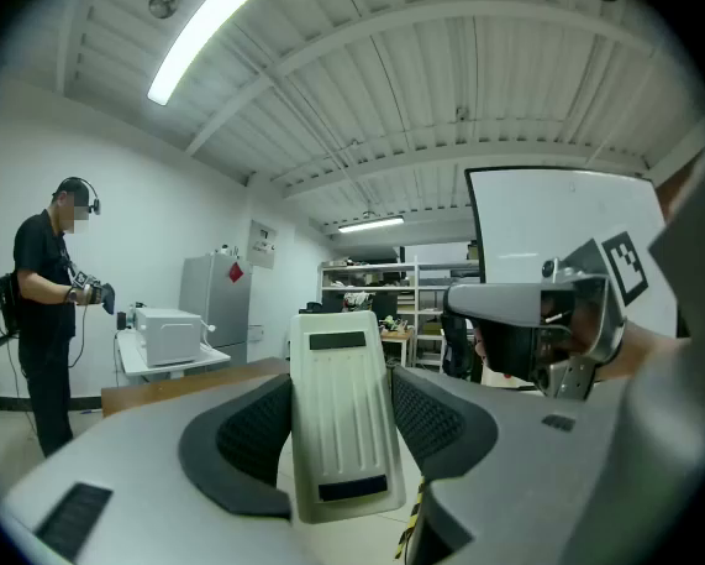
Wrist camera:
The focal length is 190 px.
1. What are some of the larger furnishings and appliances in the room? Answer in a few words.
Fridge, microwave-like white box, shelves, whiteboard, tables
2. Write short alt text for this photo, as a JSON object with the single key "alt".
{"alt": "Wide-angle view of a gripper holding a pale ribbed object in a white-walled workroom"}
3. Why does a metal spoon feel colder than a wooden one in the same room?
Metal conducts heat away from your hand faster than wood does.
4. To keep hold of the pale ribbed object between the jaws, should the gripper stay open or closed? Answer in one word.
Closed
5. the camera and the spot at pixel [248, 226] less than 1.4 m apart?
Nope.
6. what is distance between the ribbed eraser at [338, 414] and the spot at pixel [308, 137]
2.26 m.
